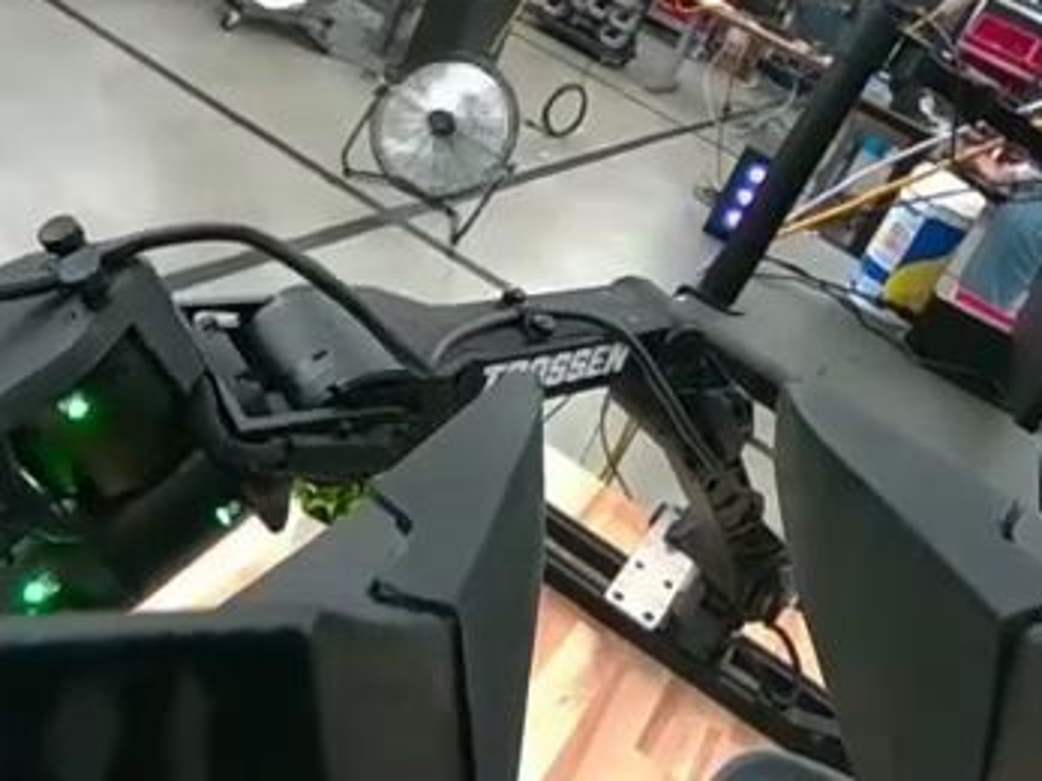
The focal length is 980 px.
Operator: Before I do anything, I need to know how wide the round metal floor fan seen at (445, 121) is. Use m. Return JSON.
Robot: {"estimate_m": 0.528}
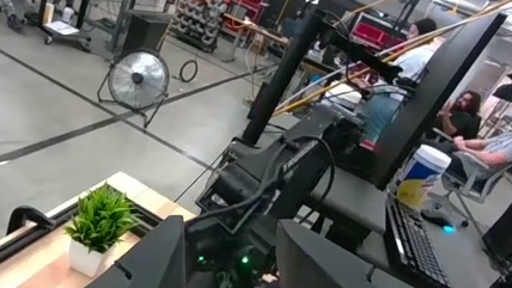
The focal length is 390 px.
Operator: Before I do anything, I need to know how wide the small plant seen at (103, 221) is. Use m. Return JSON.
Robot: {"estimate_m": 0.108}
